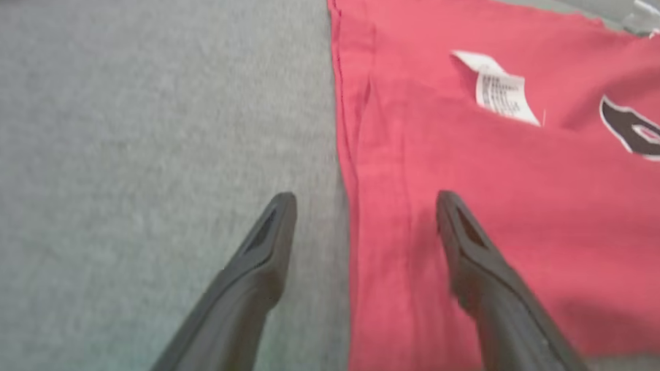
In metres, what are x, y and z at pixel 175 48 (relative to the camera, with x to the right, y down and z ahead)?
(-0.062, -0.056, 0.148)

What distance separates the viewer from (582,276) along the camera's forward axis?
11.0 centimetres

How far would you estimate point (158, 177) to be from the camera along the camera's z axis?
115mm

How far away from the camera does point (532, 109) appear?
162 millimetres

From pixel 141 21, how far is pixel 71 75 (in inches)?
1.58

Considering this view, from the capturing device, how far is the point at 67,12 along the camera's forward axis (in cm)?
15.0

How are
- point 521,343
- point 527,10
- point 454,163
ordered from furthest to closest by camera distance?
point 527,10, point 454,163, point 521,343

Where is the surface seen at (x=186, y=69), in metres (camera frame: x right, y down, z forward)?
(-0.055, -0.045, 0.142)

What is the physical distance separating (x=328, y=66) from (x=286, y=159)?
57 mm

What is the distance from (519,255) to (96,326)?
0.121 m

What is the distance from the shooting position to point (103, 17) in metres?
0.152

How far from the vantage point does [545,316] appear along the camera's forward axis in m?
0.065

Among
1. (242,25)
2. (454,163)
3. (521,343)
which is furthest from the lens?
(242,25)

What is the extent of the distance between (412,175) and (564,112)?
0.334ft

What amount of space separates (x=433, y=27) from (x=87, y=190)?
0.595ft

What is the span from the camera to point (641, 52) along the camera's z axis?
8.80 inches

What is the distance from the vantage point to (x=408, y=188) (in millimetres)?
117

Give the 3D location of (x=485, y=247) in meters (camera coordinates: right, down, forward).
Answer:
(0.037, 0.015, 0.083)

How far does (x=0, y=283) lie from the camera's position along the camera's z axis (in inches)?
3.66

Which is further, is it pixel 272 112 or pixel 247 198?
pixel 272 112

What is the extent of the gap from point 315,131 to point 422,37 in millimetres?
96

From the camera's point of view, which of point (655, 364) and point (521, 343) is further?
point (655, 364)

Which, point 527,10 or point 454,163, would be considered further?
point 527,10
